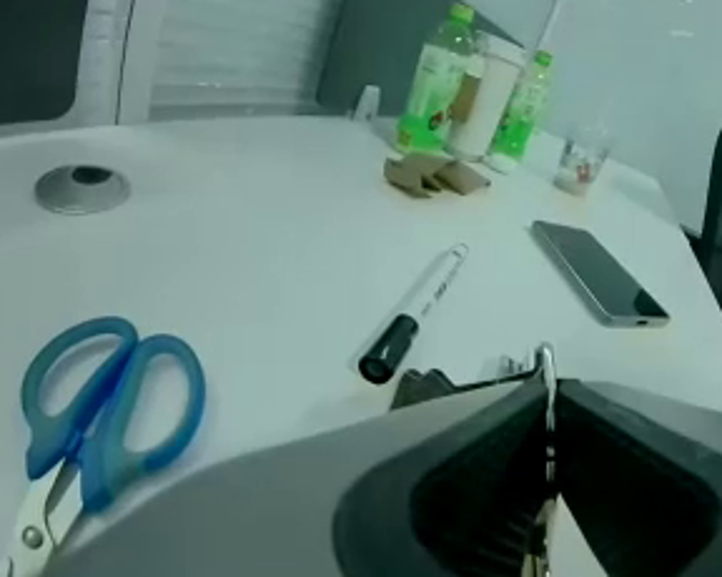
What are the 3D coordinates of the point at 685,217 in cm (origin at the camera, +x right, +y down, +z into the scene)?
(111.9, -21.2, 98.5)

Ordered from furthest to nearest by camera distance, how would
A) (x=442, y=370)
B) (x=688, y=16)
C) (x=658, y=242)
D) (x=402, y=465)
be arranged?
(x=688, y=16)
(x=658, y=242)
(x=442, y=370)
(x=402, y=465)

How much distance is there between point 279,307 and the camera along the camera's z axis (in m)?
0.221

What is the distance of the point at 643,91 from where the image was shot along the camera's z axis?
91.6 centimetres

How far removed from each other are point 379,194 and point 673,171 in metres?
1.221

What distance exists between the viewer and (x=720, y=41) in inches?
26.36

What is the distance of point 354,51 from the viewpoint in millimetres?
501

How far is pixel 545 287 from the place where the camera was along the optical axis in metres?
0.282

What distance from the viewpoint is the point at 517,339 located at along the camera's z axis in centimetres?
22.6

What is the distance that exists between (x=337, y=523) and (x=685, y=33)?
150.5 cm

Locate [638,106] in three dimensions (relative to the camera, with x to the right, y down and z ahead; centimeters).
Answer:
(90.7, -61.7, 94.8)

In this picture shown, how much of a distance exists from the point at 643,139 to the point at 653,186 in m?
0.300

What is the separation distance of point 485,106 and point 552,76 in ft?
3.010

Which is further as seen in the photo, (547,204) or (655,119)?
(655,119)

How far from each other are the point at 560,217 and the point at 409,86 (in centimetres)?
38.4

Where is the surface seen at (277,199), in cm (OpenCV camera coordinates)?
(-6.9, -6.8, 31.9)

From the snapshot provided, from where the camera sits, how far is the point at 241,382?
0.179m

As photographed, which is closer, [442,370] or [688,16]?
[442,370]

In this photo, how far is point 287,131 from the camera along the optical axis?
46.5 centimetres

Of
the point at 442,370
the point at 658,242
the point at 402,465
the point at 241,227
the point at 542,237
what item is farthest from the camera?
the point at 658,242

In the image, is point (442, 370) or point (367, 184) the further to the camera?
point (367, 184)

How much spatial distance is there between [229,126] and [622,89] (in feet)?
4.094

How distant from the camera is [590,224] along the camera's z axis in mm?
432
